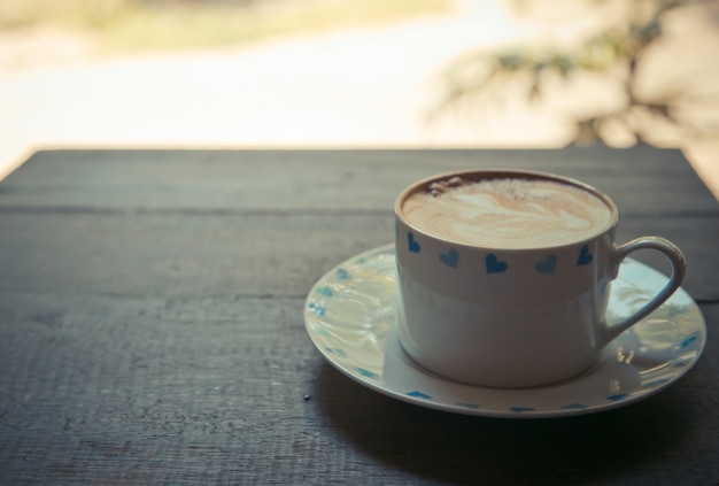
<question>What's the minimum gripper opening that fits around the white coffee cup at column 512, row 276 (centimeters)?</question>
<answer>About 8 cm.</answer>
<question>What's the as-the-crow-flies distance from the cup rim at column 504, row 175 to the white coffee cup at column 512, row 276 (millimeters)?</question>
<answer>About 91 mm.</answer>
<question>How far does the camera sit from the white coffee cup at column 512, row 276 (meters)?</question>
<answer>About 0.40 m.</answer>
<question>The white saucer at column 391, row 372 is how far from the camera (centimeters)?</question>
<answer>About 42 cm.</answer>
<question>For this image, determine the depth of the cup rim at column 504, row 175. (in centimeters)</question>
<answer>About 48 cm.</answer>
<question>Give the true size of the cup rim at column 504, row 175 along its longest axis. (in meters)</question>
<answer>About 0.09 m.</answer>
